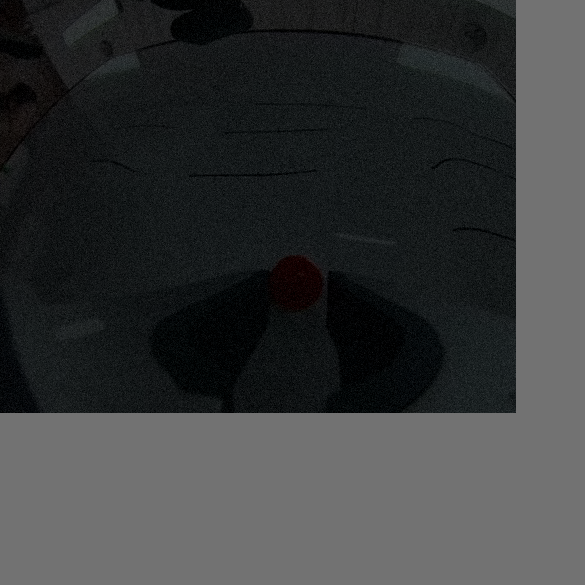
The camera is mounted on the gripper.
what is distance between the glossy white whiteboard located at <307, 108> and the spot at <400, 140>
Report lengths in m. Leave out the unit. 0.104
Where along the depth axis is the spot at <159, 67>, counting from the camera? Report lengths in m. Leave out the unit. 0.351
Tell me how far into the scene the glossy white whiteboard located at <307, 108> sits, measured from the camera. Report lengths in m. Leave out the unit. 0.190
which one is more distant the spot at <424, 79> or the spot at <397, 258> spot at <424, 79>
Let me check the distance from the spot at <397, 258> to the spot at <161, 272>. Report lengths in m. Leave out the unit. 0.157
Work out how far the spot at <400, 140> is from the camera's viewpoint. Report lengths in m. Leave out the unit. 0.146
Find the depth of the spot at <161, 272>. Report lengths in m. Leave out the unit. 0.134
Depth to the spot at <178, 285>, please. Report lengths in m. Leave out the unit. 0.128
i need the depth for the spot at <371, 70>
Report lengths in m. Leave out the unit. 0.214
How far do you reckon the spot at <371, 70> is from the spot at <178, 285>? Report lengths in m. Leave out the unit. 0.343
